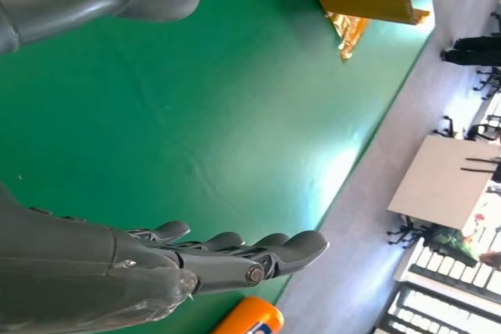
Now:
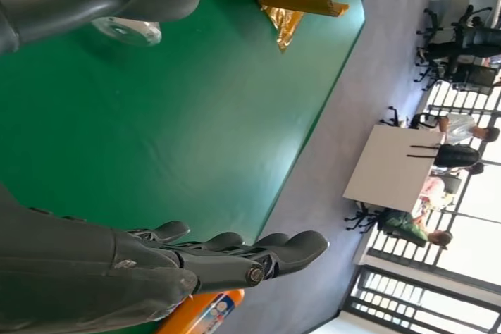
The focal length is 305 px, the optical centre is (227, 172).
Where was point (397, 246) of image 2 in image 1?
[443, 265]
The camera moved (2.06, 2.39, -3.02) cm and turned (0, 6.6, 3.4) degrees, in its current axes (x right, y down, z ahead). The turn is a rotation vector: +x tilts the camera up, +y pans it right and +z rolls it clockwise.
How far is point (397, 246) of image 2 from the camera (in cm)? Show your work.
Match in image 1: (443, 265)
Lens distortion: small
Corrected for the turn = (443, 265) rotated by (0, -6.6, -3.4) degrees = (399, 247)
Parallax in x = 399 - 397 = 2 px, too small to triangulate
Estimated depth ~ 369.2 cm
